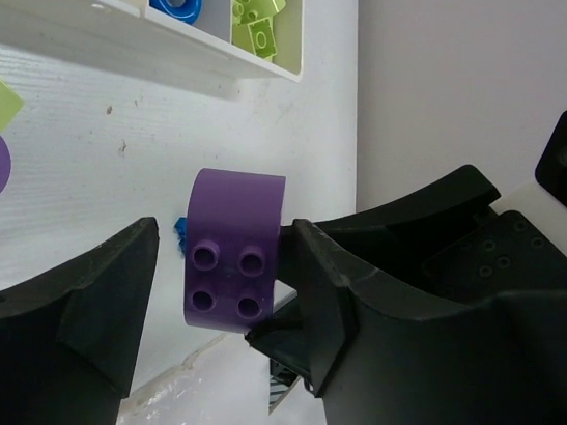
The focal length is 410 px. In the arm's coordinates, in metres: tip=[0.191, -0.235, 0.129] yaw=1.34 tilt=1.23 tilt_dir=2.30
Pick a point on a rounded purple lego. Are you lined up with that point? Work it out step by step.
Rounded purple lego: at (233, 220)
Where the gripper would land if lowered vertically: (31, 211)
Error right in the picture ≈ -0.011 m (measured parallel to the ground, though from here the point appears right of the landing spot)
Error up in the picture ≈ 0.004 m
Picture right, in the arm's axes = (cos(yaw), sin(yaw)) = (cos(1.34), sin(1.34)) = (0.229, 0.973)
Picture up, in the arm's axes = (-sin(yaw), cos(yaw)) = (-0.973, 0.229)
Move = error right · picture right + error up · picture up = -0.011 · (0.229, 0.973) + 0.004 · (-0.973, 0.229) = (-0.006, -0.010) m
Target = tip + move = (0.191, -0.235) + (-0.006, -0.010) = (0.185, -0.245) m
Distance to move = √((-0.006)² + (-0.010)²) = 0.012 m
Lined up (within 0.02 m)? 0.012 < 0.02, so yes
